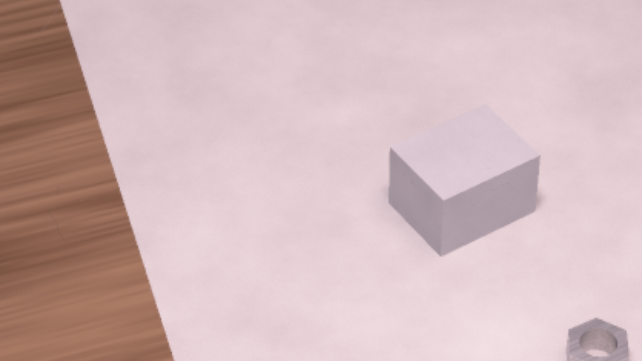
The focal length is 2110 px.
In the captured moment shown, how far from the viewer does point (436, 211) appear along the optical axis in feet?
3.13

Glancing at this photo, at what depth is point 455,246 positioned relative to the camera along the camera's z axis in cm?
97.1

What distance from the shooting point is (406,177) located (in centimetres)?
96.9

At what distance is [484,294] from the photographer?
95.2 cm
